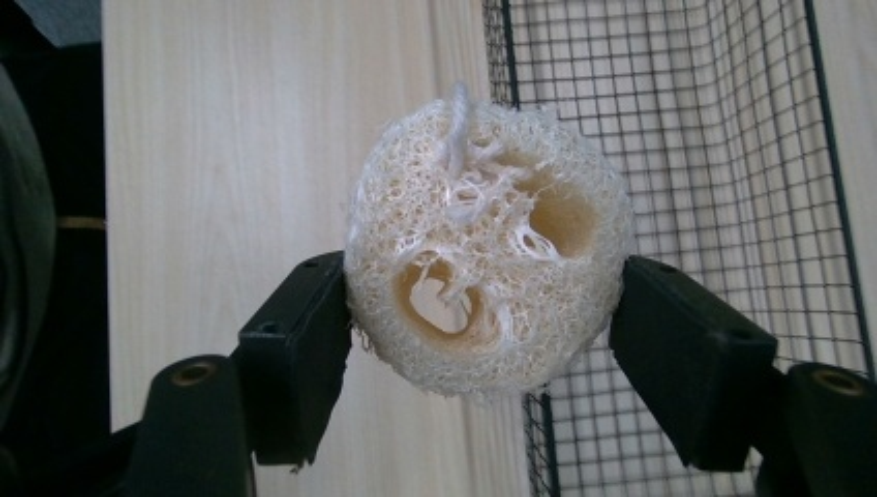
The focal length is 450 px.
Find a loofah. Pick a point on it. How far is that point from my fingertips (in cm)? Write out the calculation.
Where the fingertips would meet: at (473, 282), depth ≈ 11.2 cm
Loofah: at (489, 235), depth ≈ 8.5 cm
Forward = object depth - fingertip depth = 8.5 - 11.2 = -2.7 cm
Right of the fingertips ≈ 0.1 cm
Down from the fingertips ≈ -1.1 cm
Distance = sqrt(forward^2 + right^2 + down^2) = sqrt((-2.7)^2 + 0.1^2 + (-1.1)^2) = 2.9 cm
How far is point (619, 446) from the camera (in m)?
0.264
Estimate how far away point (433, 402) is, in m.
0.266
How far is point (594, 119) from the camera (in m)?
0.284
